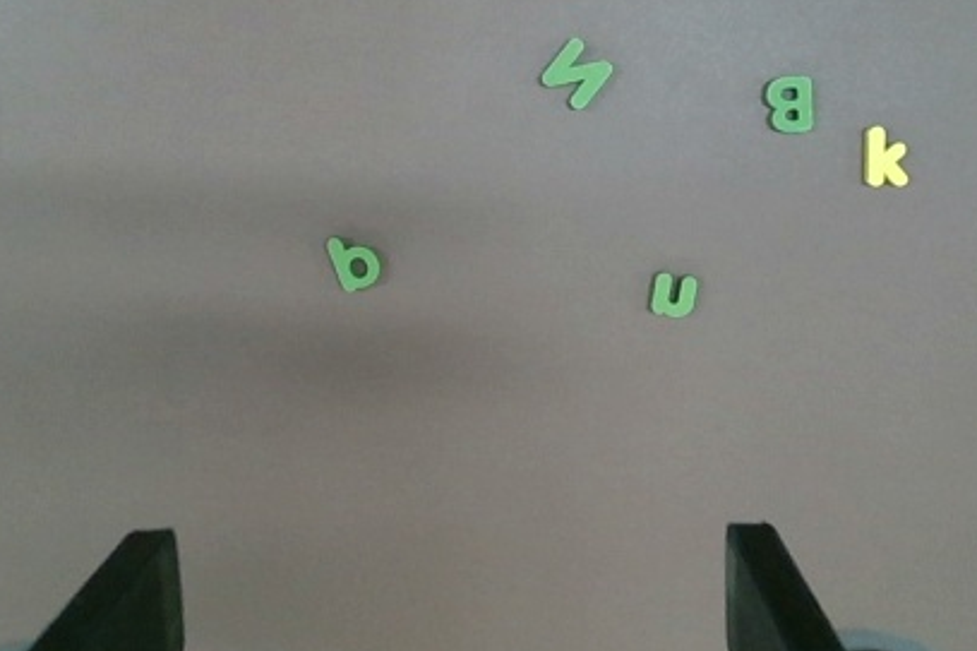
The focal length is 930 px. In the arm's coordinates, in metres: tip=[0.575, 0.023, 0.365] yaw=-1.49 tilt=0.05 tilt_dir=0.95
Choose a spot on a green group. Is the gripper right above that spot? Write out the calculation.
Green group: pixel (574, 73)
Spot straight below the gripper: (517, 252)
Gap right in the image ~ 0.033 m
Gap up in the image ~ 0.101 m
Image right, in the arm's axes = (cos(yaw), sin(yaw)) = (cos(-1.49), sin(-1.49)) = (0.081, -0.997)
Image up, in the arm's axes = (-sin(yaw), cos(yaw)) = (0.997, 0.081)
Move = gap right * image right + gap up * image up = 0.033 * (0.081, -0.997) + 0.101 * (0.997, 0.081) = (0.103, -0.025) m
Goal = tip + move = (0.575, 0.023) + (0.103, -0.025) = (0.678, -0.002) m
Length of the move = sqrt(0.103**2 + (-0.025)**2) = 0.106 m
Lined up (within 0.02 m)? 0.106 >= 0.02, so no
